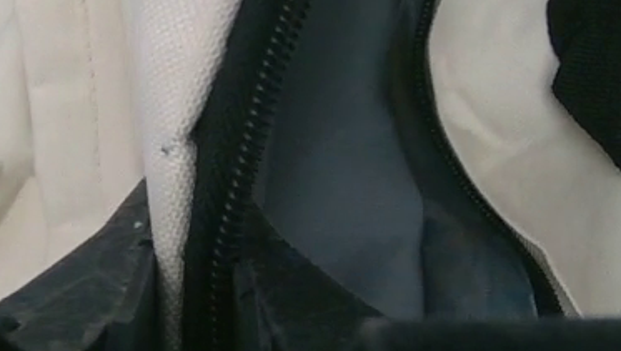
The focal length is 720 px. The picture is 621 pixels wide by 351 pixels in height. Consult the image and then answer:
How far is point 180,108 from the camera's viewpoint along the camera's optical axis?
107 mm

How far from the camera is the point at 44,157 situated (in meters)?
0.213

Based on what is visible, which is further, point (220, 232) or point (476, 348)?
point (220, 232)

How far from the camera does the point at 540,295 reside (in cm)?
21.6

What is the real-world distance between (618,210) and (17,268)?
175 mm

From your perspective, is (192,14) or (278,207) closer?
(192,14)

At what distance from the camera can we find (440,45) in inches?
8.46

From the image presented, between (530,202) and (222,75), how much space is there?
12.3 cm

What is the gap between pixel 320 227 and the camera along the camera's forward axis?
259mm

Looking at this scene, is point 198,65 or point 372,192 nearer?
point 198,65

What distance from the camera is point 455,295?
0.780ft

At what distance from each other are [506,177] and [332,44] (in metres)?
0.081

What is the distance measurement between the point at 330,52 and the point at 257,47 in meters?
0.147

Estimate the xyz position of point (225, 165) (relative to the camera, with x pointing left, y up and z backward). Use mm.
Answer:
(13, 2, -105)

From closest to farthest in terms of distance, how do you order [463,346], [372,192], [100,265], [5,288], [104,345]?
[463,346] → [104,345] → [100,265] → [5,288] → [372,192]

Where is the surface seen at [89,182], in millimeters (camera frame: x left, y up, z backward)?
(68, -2, -215)

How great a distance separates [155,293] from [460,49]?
5.53 inches

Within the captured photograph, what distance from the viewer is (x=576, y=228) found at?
20.6 cm

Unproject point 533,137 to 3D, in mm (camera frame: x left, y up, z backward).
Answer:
(-61, 11, -211)

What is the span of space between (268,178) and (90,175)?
0.070 m

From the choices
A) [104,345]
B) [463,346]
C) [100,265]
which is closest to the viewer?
[463,346]

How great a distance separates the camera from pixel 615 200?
206mm

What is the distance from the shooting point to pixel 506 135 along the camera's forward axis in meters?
0.210
